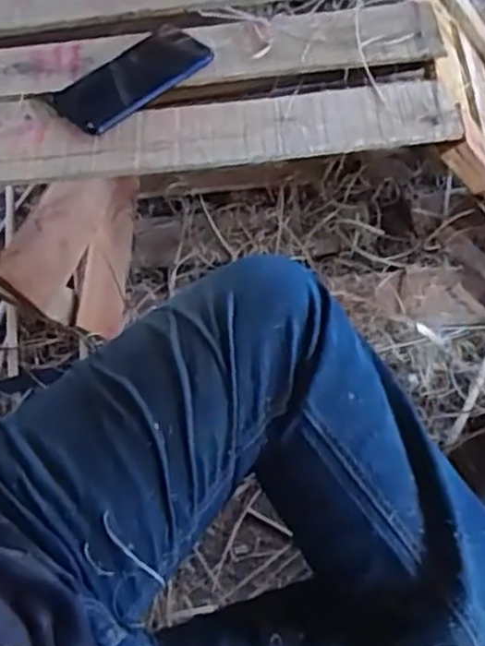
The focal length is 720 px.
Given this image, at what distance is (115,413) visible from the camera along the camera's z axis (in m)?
0.550

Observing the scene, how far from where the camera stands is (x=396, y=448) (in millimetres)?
577

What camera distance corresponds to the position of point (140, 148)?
0.661 meters

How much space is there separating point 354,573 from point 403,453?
0.102 m

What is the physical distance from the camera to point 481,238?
37.09 inches

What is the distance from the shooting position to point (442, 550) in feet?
1.817

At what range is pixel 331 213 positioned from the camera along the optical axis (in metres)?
0.912

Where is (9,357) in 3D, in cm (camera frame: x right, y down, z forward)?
(-29.6, 4.4, 90.2)

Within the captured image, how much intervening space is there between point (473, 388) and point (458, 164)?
0.987ft

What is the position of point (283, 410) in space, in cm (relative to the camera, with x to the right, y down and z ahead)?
(3.1, 6.8, 56.3)

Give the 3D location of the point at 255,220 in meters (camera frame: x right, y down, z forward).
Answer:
(0.017, -0.137, 0.965)

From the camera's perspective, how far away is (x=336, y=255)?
0.923 m

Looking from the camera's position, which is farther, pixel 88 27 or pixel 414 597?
pixel 88 27

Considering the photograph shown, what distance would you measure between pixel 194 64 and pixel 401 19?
0.210 m

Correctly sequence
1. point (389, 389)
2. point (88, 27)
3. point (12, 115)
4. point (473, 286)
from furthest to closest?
1. point (473, 286)
2. point (88, 27)
3. point (12, 115)
4. point (389, 389)

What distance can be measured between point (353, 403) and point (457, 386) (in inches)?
13.22

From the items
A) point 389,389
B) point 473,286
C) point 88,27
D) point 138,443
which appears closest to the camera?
point 138,443

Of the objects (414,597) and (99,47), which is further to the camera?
(99,47)

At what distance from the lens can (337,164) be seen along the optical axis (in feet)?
3.089

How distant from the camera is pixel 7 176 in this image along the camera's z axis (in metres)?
0.659

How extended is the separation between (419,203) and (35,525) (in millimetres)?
666

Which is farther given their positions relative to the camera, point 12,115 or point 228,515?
point 228,515
